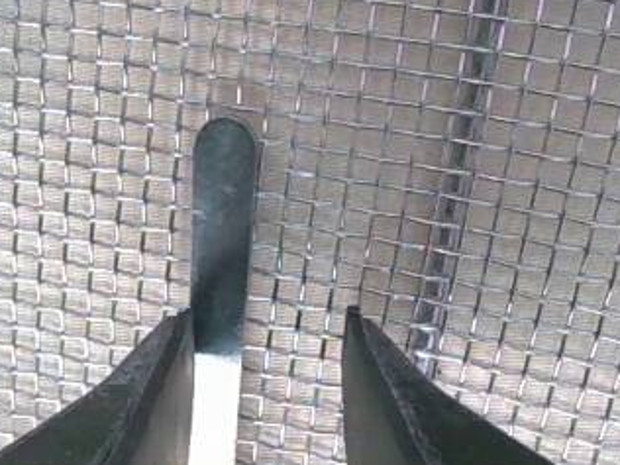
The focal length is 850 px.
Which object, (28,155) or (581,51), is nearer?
(581,51)

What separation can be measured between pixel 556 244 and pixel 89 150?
3.37 inches

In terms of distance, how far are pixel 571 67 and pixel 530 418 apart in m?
0.064

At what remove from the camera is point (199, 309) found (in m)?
0.160

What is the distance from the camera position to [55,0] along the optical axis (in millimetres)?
149

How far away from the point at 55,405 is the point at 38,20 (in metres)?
0.079

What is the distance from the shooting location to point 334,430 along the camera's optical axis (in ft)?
0.543

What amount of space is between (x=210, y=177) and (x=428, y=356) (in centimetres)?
5.2

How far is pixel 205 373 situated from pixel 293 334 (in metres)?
0.020

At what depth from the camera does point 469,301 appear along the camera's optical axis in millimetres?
152

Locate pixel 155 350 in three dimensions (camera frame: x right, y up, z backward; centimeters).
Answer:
(-2.3, -1.8, -12.6)

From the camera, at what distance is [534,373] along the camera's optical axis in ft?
0.506

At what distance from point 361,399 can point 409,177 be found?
0.143 ft

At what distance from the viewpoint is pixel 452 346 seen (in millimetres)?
155

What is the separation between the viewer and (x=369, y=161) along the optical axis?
0.485 feet

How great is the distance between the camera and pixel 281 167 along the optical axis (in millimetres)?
151

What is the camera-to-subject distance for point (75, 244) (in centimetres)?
16.3

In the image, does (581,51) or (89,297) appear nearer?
(581,51)

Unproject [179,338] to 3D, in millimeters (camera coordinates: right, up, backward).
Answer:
(-21, -17, -134)

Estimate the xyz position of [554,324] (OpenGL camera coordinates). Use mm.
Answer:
(43, -16, -151)
